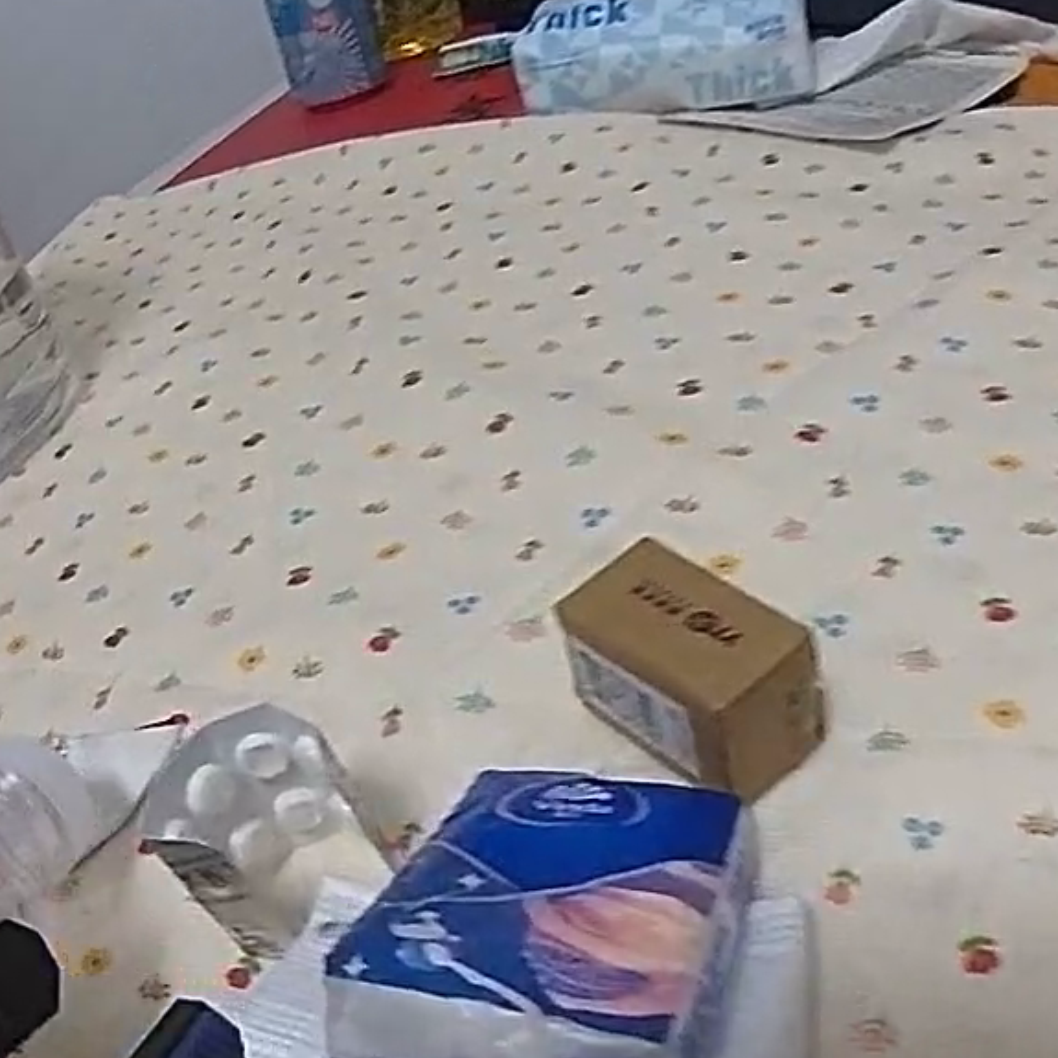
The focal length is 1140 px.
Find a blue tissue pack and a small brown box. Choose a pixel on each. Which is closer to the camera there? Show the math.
Blue tissue pack: pixel (551, 937), depth ≈ 16.3 cm
Small brown box: pixel (698, 665), depth ≈ 20.4 cm
Comparison: 16.3 < 20.4
Answer: blue tissue pack
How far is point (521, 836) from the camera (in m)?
0.18
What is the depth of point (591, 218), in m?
0.42
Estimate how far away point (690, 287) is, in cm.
37.0
